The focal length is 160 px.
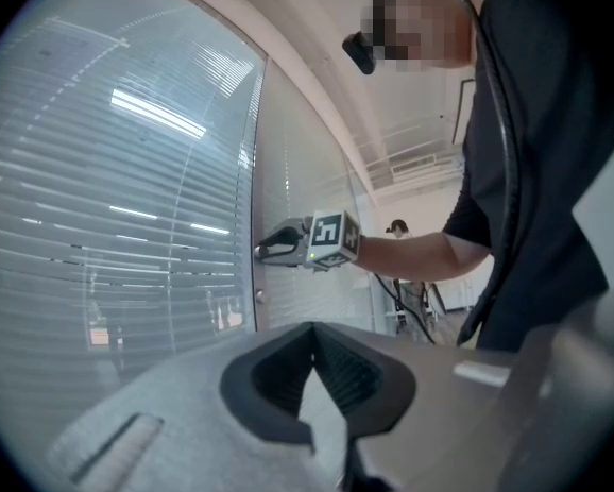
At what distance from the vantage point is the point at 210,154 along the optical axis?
11.75 inches

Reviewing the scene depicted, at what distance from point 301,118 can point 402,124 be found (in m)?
2.406

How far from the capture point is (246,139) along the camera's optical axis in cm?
39.3

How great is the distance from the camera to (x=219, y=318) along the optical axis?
25.9 cm

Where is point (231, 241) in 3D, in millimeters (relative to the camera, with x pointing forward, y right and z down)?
(313, -157, -9)

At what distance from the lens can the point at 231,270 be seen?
0.301 meters

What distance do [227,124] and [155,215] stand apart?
1.021 feet

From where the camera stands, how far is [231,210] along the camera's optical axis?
0.326 metres

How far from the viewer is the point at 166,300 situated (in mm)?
196

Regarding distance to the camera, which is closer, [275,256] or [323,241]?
[323,241]

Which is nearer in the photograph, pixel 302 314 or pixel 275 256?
pixel 275 256

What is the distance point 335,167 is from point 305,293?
37.46 inches

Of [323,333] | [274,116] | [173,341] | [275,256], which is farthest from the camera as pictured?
[274,116]

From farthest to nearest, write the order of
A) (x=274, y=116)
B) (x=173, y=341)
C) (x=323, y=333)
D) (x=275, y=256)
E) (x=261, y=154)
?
(x=274, y=116) → (x=261, y=154) → (x=275, y=256) → (x=173, y=341) → (x=323, y=333)

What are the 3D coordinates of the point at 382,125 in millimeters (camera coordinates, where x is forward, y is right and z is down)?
(2094, 1230, -1927)

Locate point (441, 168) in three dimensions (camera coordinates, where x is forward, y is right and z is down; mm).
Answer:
(2540, 2747, -1572)

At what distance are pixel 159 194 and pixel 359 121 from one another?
279.7cm

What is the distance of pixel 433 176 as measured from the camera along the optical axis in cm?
263.1

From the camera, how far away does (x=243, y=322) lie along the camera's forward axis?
295 mm

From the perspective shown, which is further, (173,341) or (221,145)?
(221,145)

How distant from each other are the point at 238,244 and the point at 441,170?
12.937 feet

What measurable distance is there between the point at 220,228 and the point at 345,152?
1.559 metres

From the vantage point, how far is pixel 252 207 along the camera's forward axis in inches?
14.25
